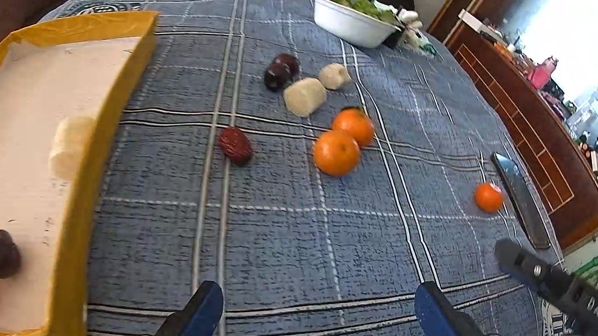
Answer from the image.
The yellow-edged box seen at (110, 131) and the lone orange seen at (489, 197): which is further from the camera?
lone orange
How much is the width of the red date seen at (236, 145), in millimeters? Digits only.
20
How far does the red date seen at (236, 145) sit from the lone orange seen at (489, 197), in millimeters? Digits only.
257
